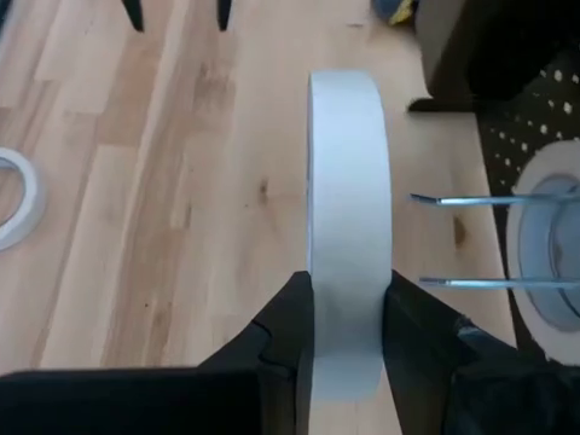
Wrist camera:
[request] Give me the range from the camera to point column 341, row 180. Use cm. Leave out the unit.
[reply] 9.5
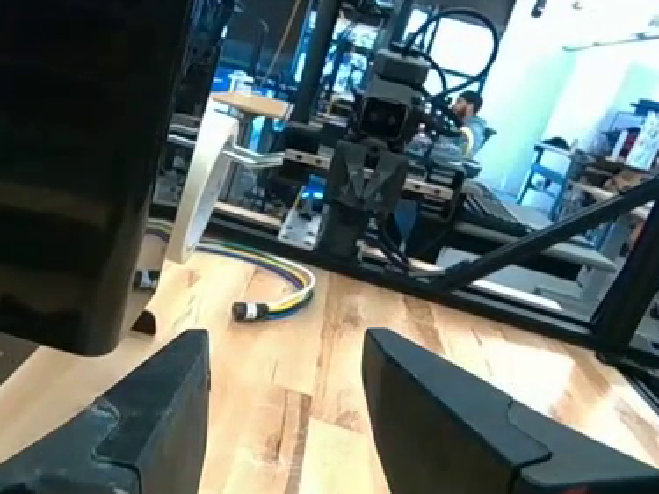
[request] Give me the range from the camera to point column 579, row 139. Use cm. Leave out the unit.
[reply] 501.8
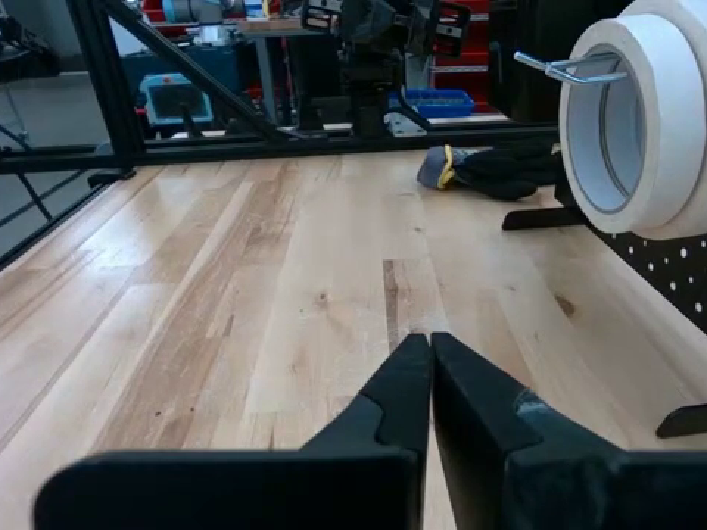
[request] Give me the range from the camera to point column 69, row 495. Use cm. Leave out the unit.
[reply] 3.6
